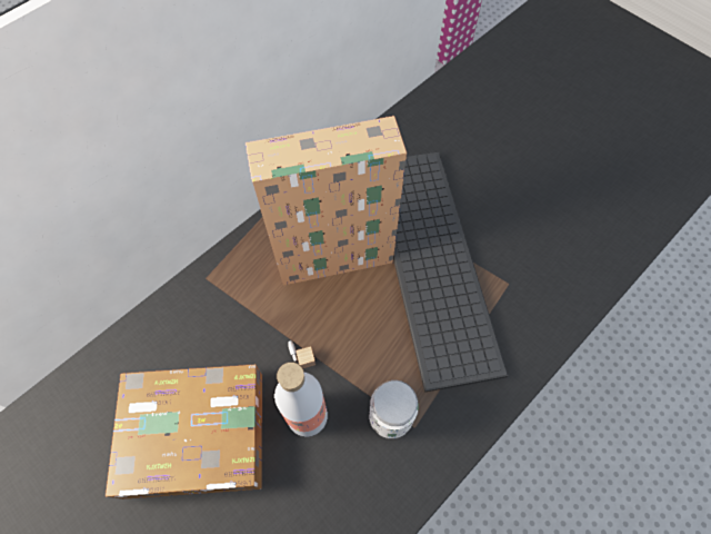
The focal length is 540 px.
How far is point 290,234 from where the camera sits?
774mm

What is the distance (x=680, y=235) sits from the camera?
1932 millimetres

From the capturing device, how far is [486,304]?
0.886 metres

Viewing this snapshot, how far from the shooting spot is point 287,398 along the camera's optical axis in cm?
65.9

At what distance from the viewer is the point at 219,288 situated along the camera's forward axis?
0.916m

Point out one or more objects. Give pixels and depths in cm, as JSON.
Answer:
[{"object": "bottle", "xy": [300, 399], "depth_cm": 65.8}, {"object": "keyboard", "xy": [441, 284], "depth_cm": 89.8}, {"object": "box", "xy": [187, 433], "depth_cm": 75.3}]

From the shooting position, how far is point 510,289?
2.995 feet

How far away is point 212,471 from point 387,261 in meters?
0.421

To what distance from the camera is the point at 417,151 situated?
1.041m

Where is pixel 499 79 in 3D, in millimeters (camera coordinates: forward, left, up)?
(1122, -296, 386)

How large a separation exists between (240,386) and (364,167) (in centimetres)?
36.0

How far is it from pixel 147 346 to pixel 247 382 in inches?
7.94

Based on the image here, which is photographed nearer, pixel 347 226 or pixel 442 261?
pixel 347 226

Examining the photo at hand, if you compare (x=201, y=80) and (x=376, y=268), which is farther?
(x=201, y=80)

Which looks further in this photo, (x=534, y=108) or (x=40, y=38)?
(x=534, y=108)

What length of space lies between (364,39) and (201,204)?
2.010ft

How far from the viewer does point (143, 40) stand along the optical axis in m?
0.968

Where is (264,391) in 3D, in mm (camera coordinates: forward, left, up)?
(839, 140, -191)
